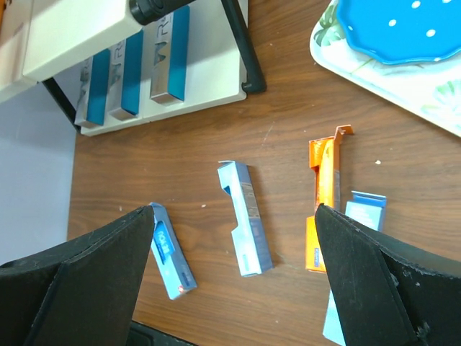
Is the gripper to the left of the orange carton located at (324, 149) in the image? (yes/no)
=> yes
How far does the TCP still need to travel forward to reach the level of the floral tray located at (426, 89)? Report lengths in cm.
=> 19.4 cm
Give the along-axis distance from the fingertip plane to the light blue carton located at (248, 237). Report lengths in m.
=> 0.102 m
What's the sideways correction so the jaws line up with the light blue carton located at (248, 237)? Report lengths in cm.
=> 1.8 cm to the right
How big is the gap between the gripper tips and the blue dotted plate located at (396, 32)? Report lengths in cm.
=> 32.0 cm
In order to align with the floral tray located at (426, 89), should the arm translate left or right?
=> right
